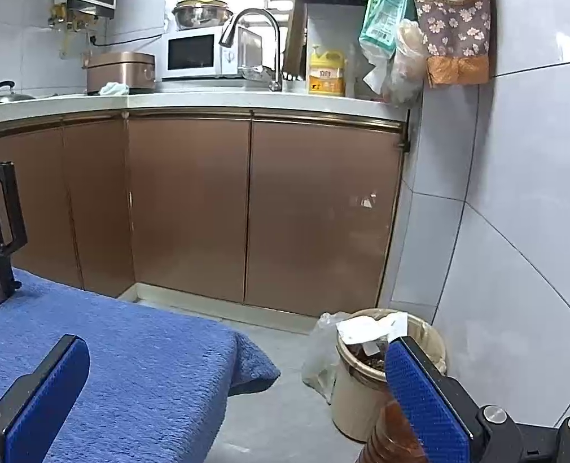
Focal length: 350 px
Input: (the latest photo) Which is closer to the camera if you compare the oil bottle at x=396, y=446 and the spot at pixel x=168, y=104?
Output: The oil bottle at x=396, y=446
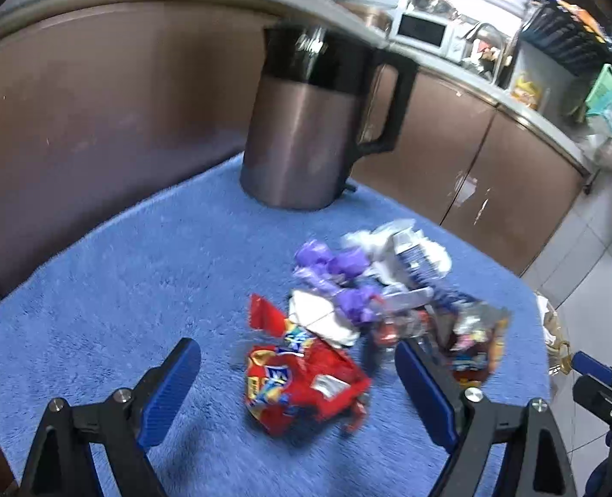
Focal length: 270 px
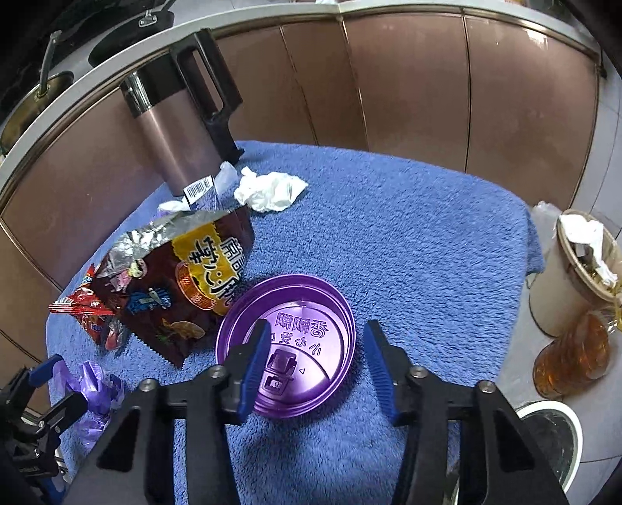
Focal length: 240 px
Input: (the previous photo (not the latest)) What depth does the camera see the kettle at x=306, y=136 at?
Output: 282 millimeters
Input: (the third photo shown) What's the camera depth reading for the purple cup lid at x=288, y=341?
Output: 138 millimeters
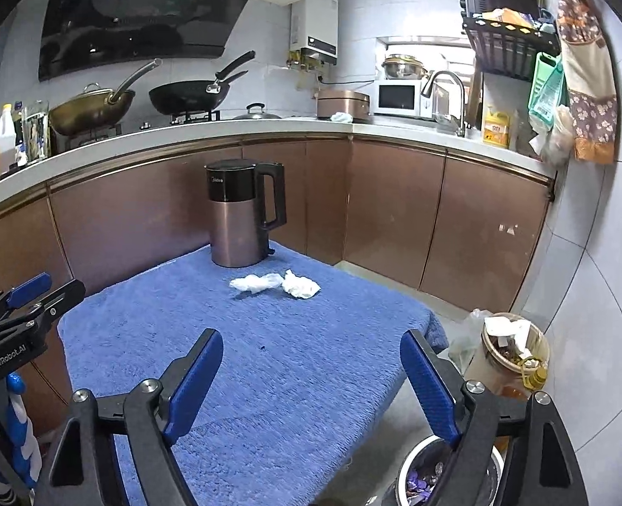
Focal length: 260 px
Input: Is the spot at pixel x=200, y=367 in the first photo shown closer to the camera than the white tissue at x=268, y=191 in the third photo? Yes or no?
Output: No
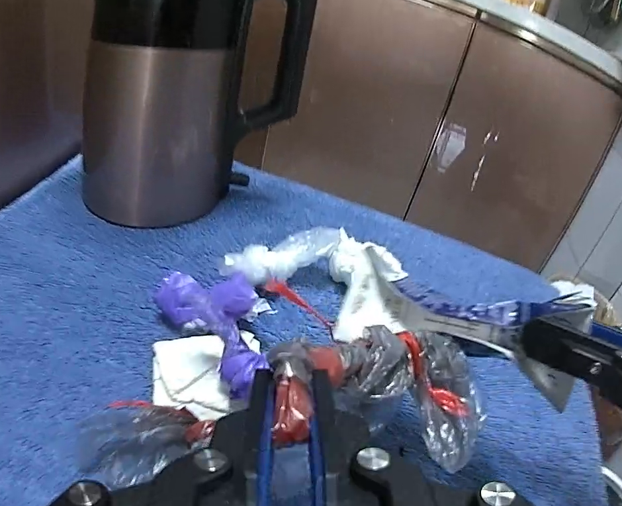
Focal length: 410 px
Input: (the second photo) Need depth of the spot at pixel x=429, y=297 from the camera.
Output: 220 millimeters
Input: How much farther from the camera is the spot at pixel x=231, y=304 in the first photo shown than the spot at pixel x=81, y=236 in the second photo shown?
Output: 957 millimeters
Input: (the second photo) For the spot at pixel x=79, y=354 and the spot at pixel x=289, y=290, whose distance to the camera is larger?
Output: The spot at pixel x=289, y=290
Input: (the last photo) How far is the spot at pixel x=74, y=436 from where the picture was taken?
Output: 183 millimeters
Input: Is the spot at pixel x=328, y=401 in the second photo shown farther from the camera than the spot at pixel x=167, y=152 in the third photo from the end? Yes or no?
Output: No
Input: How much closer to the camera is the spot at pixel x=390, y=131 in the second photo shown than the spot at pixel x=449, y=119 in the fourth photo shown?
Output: 841 millimeters
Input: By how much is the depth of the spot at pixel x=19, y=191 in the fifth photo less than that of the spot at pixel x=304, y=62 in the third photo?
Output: 184 millimeters
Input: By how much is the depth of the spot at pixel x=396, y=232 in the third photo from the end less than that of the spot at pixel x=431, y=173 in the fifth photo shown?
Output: 856 millimeters
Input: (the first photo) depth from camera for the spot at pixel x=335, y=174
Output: 995 millimeters
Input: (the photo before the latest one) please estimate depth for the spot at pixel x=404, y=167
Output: 1008 millimeters
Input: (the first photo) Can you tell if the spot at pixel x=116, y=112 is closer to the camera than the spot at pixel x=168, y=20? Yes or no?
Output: Yes
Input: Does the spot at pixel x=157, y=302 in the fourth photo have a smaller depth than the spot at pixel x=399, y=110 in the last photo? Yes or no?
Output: Yes
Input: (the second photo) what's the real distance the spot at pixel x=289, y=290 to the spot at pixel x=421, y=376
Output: 166 millimeters
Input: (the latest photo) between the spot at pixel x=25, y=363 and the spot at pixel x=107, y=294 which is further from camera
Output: The spot at pixel x=107, y=294
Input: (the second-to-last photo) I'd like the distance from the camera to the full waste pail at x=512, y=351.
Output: 615 millimeters
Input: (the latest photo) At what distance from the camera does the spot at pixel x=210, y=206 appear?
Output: 381 millimeters
